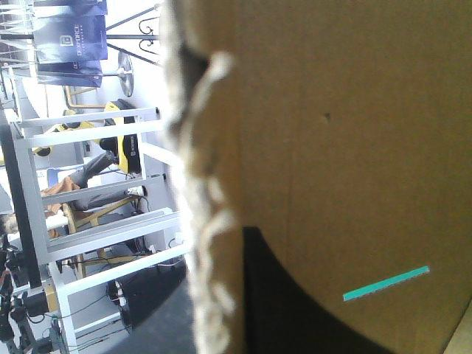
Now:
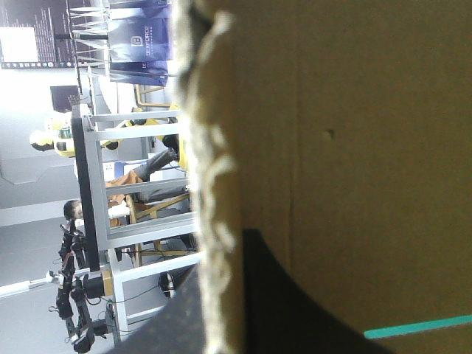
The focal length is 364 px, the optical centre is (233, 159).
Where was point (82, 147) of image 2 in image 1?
[12, 156]
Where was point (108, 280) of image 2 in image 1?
[51, 295]
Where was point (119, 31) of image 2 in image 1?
[45, 30]
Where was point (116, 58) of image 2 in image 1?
[44, 59]
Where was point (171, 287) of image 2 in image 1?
[120, 295]
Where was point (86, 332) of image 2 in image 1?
[31, 352]
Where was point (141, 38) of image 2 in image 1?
[71, 37]
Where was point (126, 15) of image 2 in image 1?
[53, 13]
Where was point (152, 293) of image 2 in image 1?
[100, 303]
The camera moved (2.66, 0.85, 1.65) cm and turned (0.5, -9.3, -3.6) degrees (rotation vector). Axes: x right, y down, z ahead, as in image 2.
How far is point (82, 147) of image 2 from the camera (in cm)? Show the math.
Match in image 1: (12, 156)
Lens distortion: small
With the camera's turn undone = (12, 156) rotated by (-0.5, 9.3, 3.6) degrees = (87, 148)
Parallax in x = 87 - 82 = 5 px, too small to triangulate
Estimated depth ≈ 201.9 cm
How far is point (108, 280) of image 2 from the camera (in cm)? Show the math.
Match in image 1: (51, 295)
Lens distortion: small
With the camera's turn undone = (51, 295) rotated by (-0.5, 9.3, 3.6) degrees = (112, 280)
Parallax in x = 112 - 108 = 4 px, too small to triangulate
Estimated depth ≈ 246.1 cm
